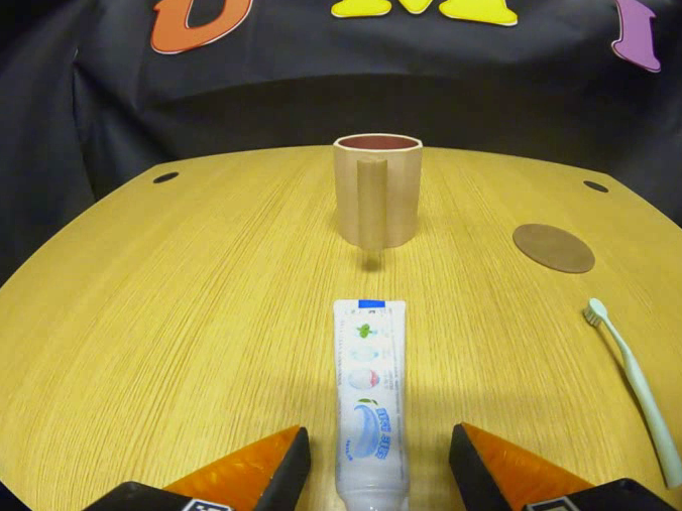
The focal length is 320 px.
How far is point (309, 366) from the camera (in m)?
0.186
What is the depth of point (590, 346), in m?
0.199
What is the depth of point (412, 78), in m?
0.433
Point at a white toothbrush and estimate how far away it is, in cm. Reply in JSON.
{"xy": [594, 313], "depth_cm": 20.9}
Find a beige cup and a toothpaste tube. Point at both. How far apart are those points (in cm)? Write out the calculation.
Beige cup: pixel (374, 210), depth ≈ 23.0 cm
Toothpaste tube: pixel (366, 404), depth ≈ 15.2 cm
Gap across the image ≈ 13.5 cm
Depth gap = 23.0 - 15.2 = 7.8 cm
Distance = √(gap across the image² + depth gap²) = √(13.5² + 7.8²) = 15.6 cm
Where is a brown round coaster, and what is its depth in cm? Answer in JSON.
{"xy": [550, 245], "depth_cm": 29.3}
